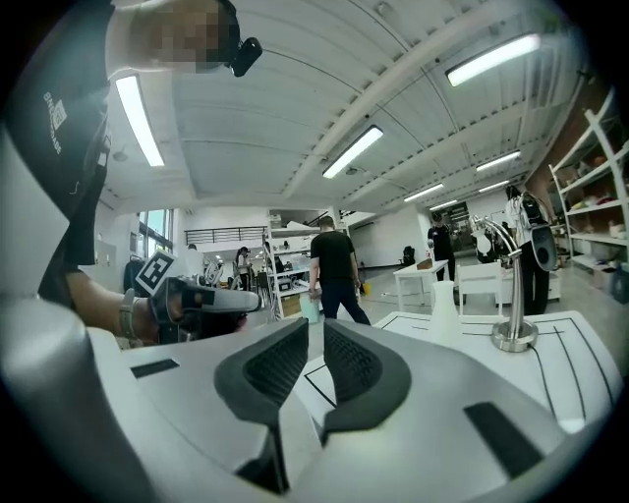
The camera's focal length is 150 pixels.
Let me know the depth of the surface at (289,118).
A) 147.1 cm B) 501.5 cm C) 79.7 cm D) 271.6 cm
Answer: A) 147.1 cm
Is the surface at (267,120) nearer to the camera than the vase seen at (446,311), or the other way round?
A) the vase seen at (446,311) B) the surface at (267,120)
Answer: A) the vase seen at (446,311)
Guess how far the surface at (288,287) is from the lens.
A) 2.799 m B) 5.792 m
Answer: A) 2.799 m
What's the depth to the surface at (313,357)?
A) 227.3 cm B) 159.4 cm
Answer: B) 159.4 cm
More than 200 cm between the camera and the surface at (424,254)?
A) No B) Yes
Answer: B) Yes
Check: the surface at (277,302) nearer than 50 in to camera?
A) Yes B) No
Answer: B) No
